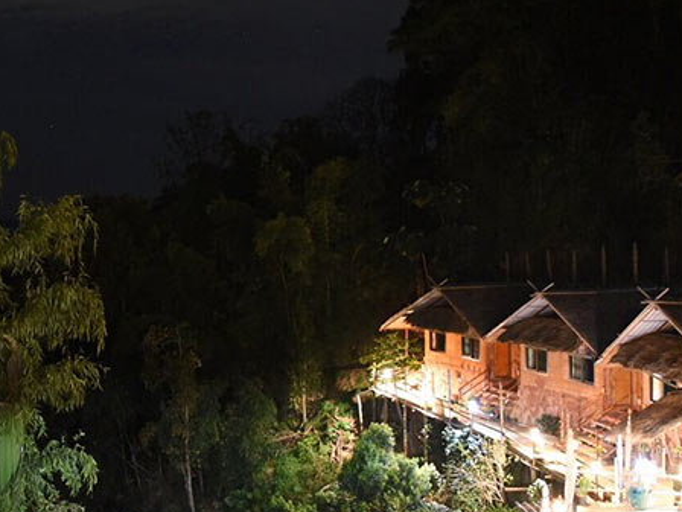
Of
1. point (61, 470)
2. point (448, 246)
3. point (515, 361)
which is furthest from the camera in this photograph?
point (448, 246)

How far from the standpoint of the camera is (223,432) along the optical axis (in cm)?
1907

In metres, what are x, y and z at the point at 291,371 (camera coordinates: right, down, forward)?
(-1.22, 2.83, 20.59)

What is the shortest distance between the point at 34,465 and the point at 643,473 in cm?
746

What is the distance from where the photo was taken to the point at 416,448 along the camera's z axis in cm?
1971

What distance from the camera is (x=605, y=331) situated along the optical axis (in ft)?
49.3

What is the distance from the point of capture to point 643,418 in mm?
11561

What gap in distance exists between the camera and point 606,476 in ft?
38.3

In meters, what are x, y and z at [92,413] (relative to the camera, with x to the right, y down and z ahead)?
(-6.74, 4.27, 22.41)

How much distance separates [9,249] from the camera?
8.37 metres

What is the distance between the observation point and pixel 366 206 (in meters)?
22.5

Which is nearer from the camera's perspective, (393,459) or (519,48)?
(393,459)

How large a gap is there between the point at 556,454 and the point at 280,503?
5.66m

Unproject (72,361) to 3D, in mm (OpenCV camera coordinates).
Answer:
(-2891, 1138, 8900)

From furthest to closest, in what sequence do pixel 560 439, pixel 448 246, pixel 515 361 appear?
1. pixel 448 246
2. pixel 515 361
3. pixel 560 439

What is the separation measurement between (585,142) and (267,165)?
8675 millimetres

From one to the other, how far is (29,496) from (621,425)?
8.53 m

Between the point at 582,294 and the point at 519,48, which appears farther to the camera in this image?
the point at 519,48

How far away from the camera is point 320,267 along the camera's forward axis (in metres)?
21.2

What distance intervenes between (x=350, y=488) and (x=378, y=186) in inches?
355

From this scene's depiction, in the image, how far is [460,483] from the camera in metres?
14.7

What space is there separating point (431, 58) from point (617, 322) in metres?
15.4
